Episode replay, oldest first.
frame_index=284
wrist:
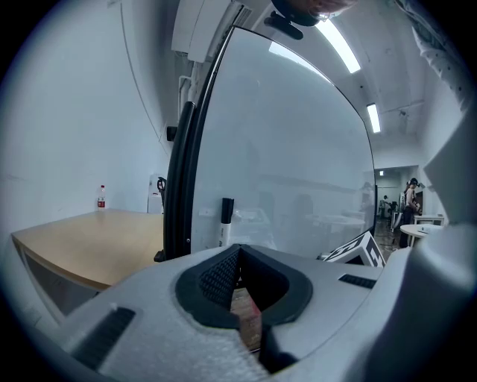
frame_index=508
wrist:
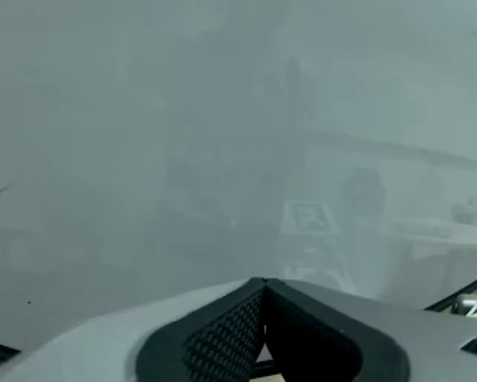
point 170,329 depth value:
2.7 inches
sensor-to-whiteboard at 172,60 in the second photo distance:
5.9 inches
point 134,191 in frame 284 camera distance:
54.8 inches
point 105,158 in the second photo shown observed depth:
5.9 inches
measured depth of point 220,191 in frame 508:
6.8 inches
